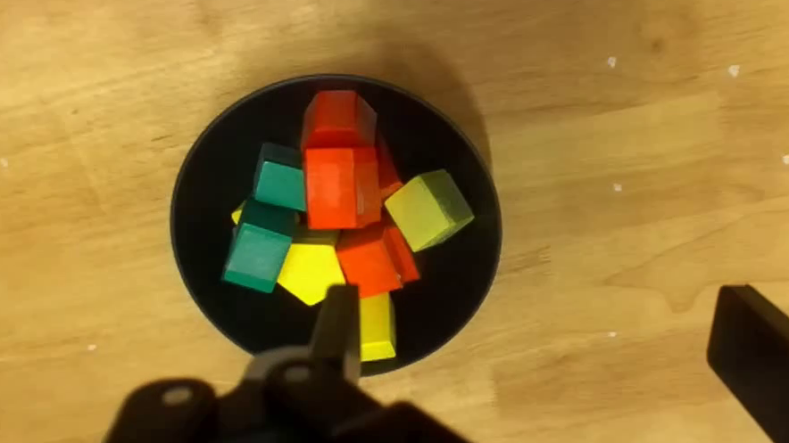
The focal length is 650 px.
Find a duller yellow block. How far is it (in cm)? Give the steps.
Pixel: (425, 215)
Opposite edges: (410, 179), (447, 239)
Apparent size = √((447 - 410)² + (239 - 179)²) = 70 px
Actual size ≈ 3.9 cm
Distance from the camera = focal length · actual size / apparent size = 650 · 3.9 / 70 = 36.2 cm
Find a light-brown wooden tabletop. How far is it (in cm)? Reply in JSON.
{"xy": [11, 374], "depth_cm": 44.1}
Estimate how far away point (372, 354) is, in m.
0.379
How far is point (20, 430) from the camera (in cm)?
46.1
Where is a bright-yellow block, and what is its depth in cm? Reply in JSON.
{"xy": [310, 271], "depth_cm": 36.6}
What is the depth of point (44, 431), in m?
0.462
